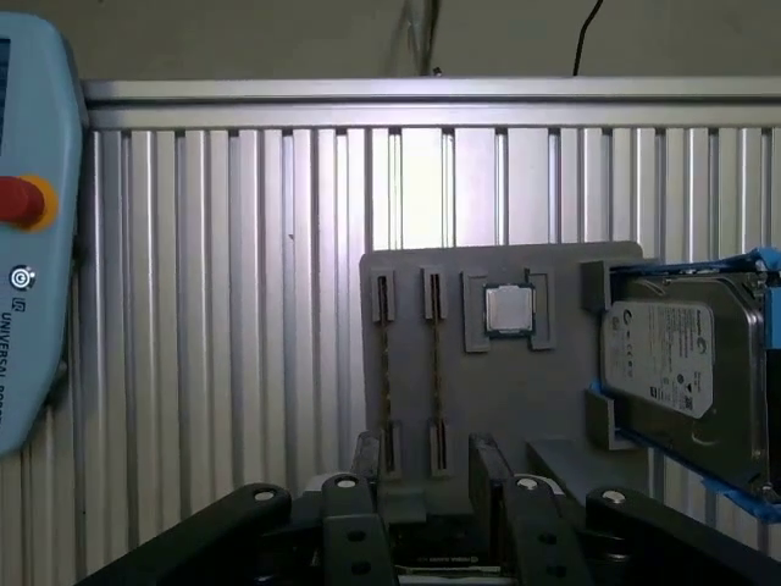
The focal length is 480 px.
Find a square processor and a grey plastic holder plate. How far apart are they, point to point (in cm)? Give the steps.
Square processor: at (508, 302), depth ≈ 33.6 cm
Grey plastic holder plate: at (514, 390), depth ≈ 34.9 cm
Offset in the image plane ≈ 6.4 cm
Depth offset = 34.9 - 33.6 = 1.3 cm
Total distance = √(offset in the image plane² + depth offset²) = √(6.4² + 1.3²) = 6.5 cm
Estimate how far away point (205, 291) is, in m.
0.355
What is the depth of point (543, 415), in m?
0.350
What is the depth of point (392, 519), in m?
0.321
